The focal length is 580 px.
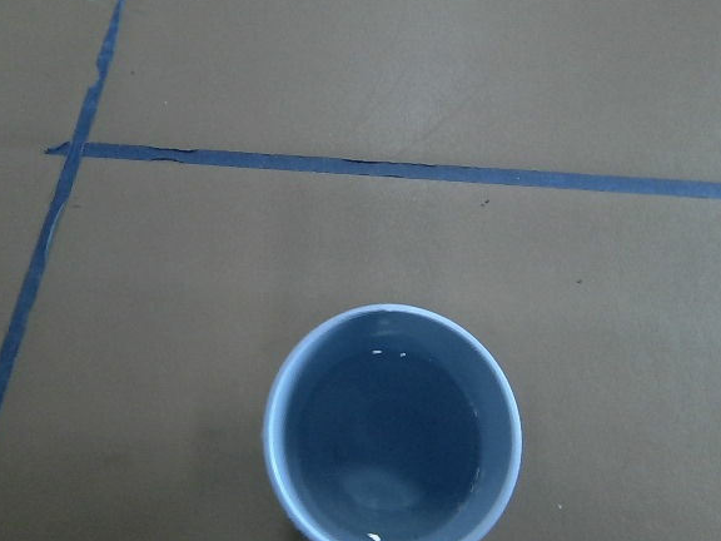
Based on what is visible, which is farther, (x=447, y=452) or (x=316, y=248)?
(x=316, y=248)

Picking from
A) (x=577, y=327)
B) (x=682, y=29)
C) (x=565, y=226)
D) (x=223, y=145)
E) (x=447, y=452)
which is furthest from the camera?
(x=682, y=29)

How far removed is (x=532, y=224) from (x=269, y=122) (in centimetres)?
16.4

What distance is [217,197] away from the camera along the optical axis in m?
0.327

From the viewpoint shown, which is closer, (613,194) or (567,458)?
(567,458)

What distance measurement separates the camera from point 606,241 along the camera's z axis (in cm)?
31.2

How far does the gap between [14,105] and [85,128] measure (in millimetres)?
52

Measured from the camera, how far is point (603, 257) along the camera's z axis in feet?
1.012

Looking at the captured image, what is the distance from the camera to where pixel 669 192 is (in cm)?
32.2

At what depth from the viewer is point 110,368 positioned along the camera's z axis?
29.2 cm

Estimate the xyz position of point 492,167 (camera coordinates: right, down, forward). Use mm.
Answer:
(75, -59, 330)

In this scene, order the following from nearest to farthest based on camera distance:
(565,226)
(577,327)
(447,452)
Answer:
(447,452), (577,327), (565,226)

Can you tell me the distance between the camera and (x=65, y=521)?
0.872ft

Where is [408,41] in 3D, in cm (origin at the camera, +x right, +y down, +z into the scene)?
(3.0, -14.4, 36.5)

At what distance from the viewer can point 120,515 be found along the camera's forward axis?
26.6 centimetres

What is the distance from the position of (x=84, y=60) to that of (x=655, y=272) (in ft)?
1.186

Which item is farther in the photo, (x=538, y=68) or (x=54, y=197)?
(x=538, y=68)

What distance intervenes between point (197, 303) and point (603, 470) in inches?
8.47

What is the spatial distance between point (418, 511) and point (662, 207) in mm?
209

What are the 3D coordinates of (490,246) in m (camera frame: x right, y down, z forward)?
(0.070, -0.013, 0.312)

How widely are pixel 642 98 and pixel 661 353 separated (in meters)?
0.155

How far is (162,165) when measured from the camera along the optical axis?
33.6 centimetres

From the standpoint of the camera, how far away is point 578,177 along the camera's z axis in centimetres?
32.6
